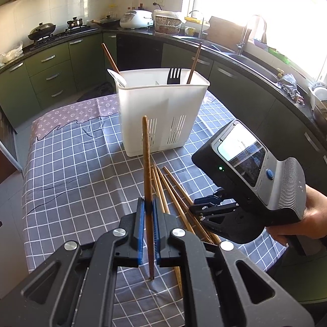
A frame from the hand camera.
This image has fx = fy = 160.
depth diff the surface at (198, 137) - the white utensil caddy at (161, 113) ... 13.4 centimeters
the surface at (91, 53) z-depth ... 123.4 centimeters
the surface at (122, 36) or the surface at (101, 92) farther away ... The surface at (101, 92)
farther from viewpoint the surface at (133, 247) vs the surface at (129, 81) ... The surface at (129, 81)
